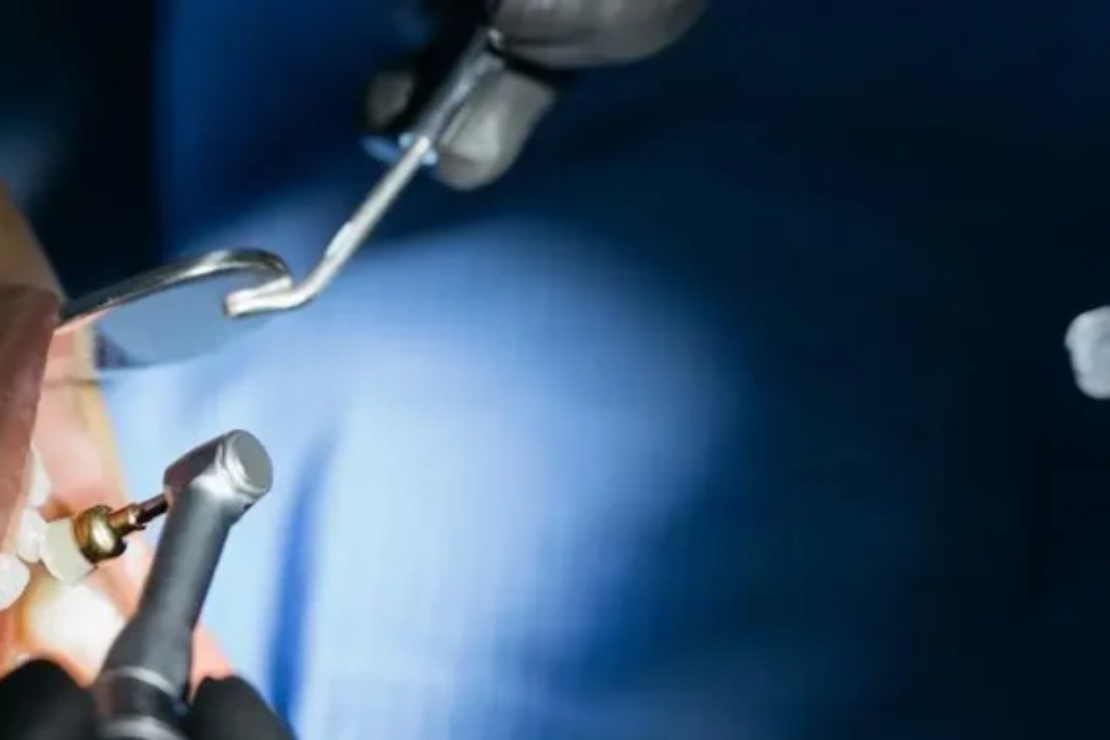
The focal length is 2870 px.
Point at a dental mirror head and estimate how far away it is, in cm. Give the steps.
Location: (178, 305)
Edge pixels: (61, 330), (291, 274)
Apparent span = sqrt((291 - 61)^2 + (330 - 274)^2) = 237 px
True span ≈ 2.4 cm
Depth = focal length * true span / apparent span = 2870 * 2.4 / 237 = 29.1 cm
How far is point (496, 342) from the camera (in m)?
0.31
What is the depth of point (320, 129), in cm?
34.0
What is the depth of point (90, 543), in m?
0.27
